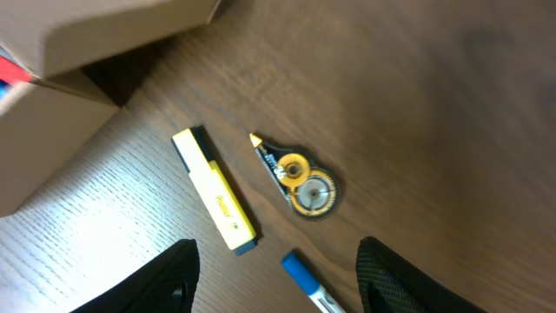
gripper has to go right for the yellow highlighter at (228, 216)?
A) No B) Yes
A) No
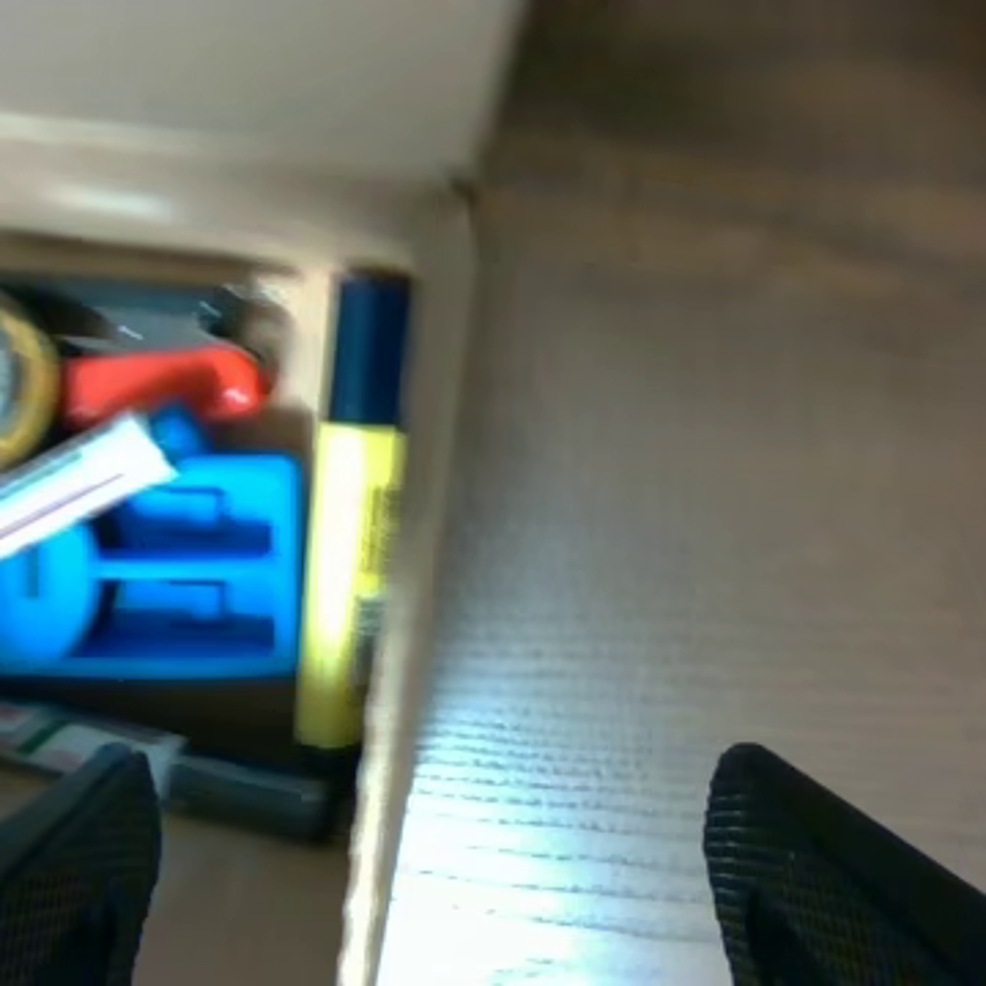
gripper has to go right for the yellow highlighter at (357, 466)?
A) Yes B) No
B) No
